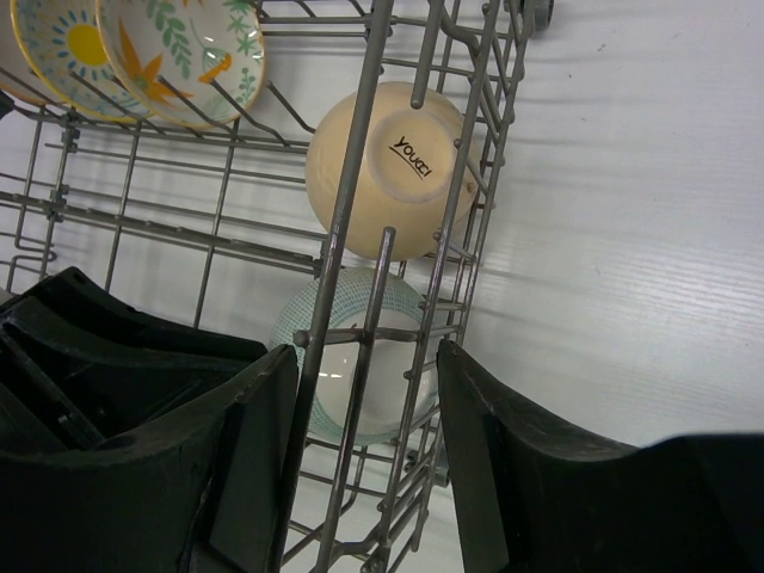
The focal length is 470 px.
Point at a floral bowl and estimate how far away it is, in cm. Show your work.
Position in the image: (182, 42)
Edge pixels: (112, 64), (263, 64)
Size in the image = 263 - 112 = 151 px
Real size ≈ 11.1 cm
Distance = focal length × real size / size in the image = 470 × 11.1 / 151 = 34.5 cm
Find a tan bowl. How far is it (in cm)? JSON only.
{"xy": [407, 167], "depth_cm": 24.5}
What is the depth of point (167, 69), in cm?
36.3
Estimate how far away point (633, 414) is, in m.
0.310
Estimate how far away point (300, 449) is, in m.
0.130
